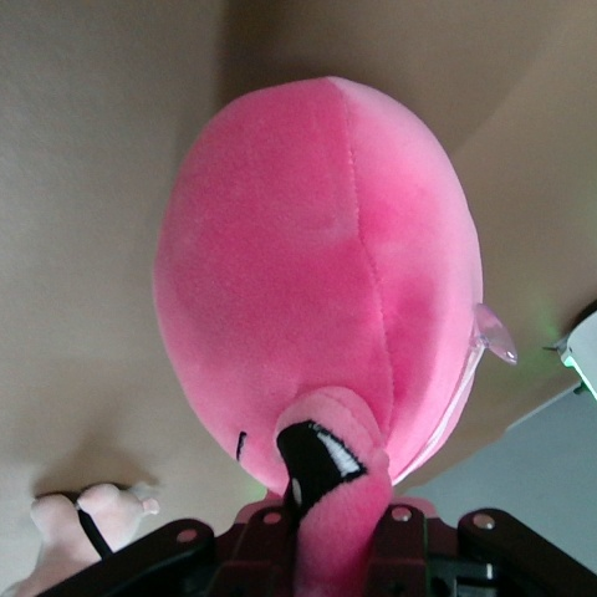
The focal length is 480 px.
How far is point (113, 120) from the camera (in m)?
0.233
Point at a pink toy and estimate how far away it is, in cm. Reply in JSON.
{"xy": [320, 266], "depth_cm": 16.1}
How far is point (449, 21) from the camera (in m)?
0.240
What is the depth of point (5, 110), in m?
0.216
